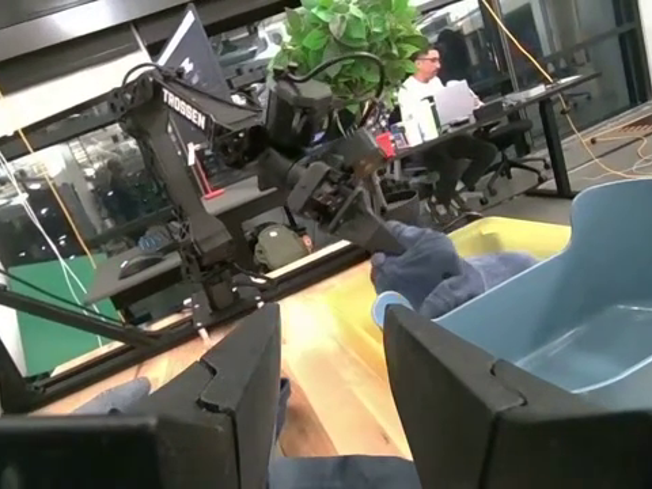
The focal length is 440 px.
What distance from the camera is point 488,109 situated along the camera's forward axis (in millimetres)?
2832

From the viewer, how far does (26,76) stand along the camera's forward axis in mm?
2940

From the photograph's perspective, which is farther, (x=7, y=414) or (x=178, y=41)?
(x=178, y=41)

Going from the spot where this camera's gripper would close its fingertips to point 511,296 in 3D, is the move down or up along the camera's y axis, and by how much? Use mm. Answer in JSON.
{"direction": "down", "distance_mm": 27}

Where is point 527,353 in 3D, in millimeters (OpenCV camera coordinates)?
(177, 97, 399)

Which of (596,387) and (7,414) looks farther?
(7,414)

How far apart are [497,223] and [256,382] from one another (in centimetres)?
56.7

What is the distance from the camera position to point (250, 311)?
75.4 cm

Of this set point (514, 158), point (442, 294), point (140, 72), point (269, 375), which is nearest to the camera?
point (269, 375)

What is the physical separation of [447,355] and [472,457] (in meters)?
0.017

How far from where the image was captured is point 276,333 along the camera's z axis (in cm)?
9.0

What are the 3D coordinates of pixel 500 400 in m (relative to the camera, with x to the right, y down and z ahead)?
(0.024, 0.022, 0.063)

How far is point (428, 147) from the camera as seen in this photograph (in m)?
2.631

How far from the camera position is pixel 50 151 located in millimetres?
3114

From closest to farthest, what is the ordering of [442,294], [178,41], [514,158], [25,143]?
[442,294], [178,41], [25,143], [514,158]

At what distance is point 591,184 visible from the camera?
3.386 meters

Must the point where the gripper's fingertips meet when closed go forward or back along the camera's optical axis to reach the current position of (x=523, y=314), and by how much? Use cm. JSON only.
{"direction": "forward", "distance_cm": 29.0}

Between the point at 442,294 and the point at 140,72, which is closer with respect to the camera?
the point at 442,294

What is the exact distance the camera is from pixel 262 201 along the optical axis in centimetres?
120.4

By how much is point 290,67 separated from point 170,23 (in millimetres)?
3190

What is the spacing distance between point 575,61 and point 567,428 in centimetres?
502.0

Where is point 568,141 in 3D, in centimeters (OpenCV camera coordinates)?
(214.7, -91.2, 403.2)

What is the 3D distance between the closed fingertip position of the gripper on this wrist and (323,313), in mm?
560

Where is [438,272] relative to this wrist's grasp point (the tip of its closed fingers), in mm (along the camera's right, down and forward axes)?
(103, 8, 319)

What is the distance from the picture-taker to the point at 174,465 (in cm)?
3.7

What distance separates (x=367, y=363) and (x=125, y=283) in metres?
0.812

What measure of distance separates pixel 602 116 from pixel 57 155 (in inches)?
190.41
